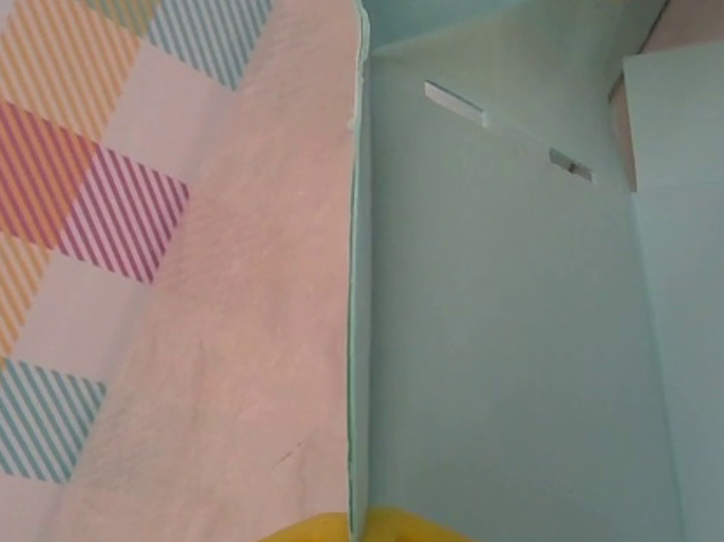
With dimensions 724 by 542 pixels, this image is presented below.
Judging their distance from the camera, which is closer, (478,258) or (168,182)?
(478,258)

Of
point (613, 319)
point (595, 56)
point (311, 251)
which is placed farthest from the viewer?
point (311, 251)

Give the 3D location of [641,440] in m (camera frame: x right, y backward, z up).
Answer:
(0.069, -0.169, -0.042)

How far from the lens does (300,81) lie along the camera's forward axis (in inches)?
18.75

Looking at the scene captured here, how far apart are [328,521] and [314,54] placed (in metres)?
0.43

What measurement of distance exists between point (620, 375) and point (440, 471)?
72 millimetres

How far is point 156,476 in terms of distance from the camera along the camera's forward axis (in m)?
0.44

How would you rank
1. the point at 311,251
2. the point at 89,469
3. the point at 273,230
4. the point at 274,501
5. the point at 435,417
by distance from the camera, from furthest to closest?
1. the point at 89,469
2. the point at 273,230
3. the point at 311,251
4. the point at 274,501
5. the point at 435,417

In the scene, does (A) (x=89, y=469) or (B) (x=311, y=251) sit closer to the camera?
(B) (x=311, y=251)

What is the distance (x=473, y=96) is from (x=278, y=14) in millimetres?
418

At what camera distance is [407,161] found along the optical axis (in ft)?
0.48

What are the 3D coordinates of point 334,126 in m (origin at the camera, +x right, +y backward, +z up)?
(-0.017, -0.423, 0.088)

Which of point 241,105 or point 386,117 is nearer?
point 386,117

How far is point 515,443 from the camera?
0.14m

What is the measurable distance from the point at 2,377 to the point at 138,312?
0.11 m

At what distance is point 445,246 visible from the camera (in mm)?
145

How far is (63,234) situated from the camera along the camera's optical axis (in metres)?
0.52

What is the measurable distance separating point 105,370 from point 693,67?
1.568ft

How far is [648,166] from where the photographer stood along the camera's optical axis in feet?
0.70

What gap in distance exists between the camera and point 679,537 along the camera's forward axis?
0.546 ft

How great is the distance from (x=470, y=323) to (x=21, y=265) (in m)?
0.45

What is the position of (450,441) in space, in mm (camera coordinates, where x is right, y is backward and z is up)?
(16, -126, -32)

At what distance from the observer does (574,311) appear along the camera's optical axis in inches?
6.61
